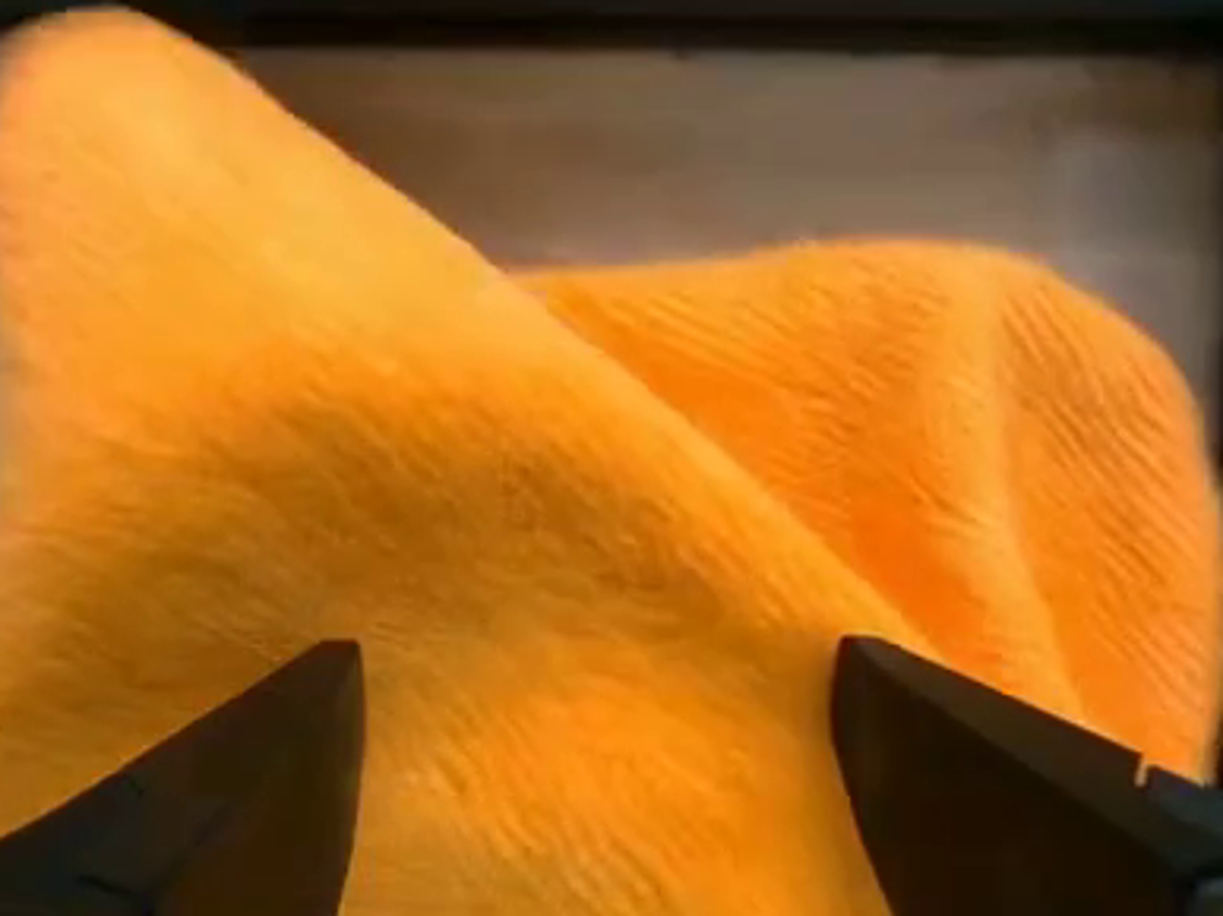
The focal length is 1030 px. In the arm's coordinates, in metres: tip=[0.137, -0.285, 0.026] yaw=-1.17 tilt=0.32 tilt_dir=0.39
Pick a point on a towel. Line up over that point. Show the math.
Towel: pixel (592, 484)
Where the gripper would land: (611, 675)
Offset right in the image ≈ -0.003 m
Offset up in the image ≈ 0.021 m
Image right, in the arm's axes = (cos(yaw), sin(yaw)) = (cos(-1.17), sin(-1.17)) = (0.390, -0.921)
Image up, in the arm's axes = (-sin(yaw), cos(yaw)) = (0.921, 0.390)
Move = offset right × image right + offset up × image up = -0.003 × (0.390, -0.921) + 0.021 × (0.921, 0.390) = (0.018, 0.011) m
New position = tip + move = (0.137, -0.285) + (0.018, 0.011) = (0.155, -0.274) m
Length of the move = √(0.018² + 0.011²) = 0.021 m
Lined up to begin with (within 0.02 m)? 0.021 ≥ 0.02, so no
